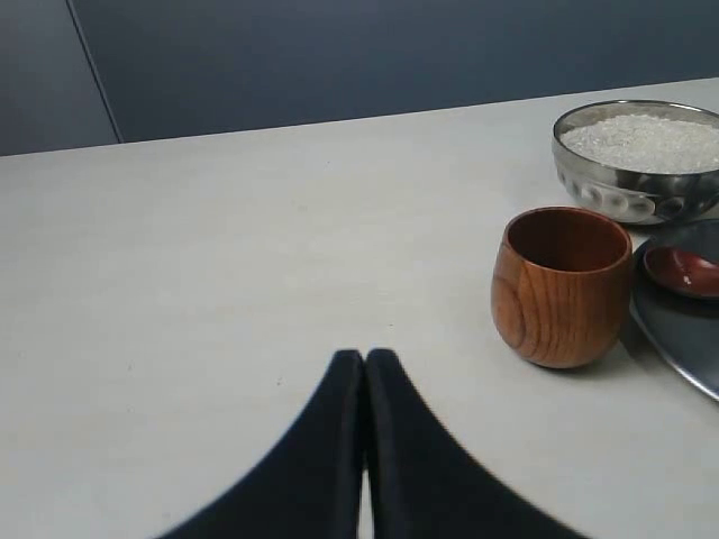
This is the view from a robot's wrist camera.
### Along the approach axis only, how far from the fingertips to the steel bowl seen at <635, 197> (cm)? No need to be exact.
28 cm

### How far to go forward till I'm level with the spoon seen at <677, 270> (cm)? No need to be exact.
25 cm

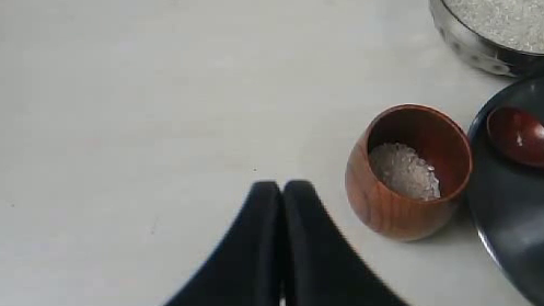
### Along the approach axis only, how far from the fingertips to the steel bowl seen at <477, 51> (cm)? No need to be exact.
29 cm

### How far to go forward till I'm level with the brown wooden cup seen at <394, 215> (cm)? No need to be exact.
18 cm

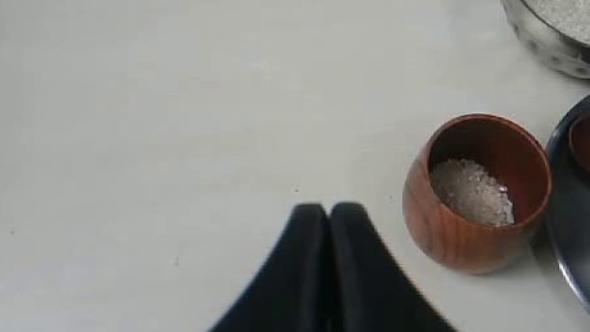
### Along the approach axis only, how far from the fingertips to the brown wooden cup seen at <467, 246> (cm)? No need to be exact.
18 cm

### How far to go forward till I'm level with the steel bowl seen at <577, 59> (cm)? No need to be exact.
28 cm

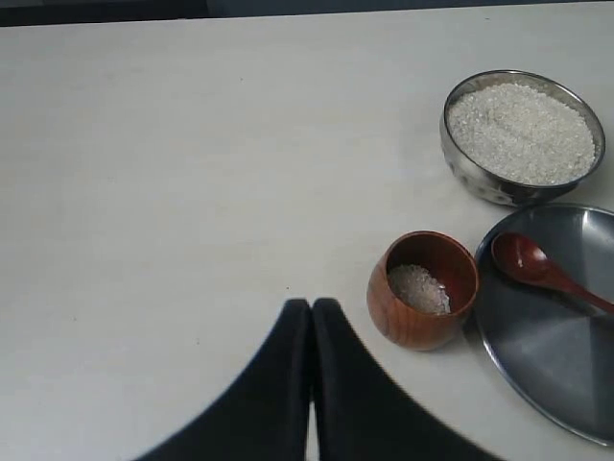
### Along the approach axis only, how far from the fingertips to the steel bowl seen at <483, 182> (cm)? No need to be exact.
29 cm

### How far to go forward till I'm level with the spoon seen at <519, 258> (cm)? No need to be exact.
27 cm

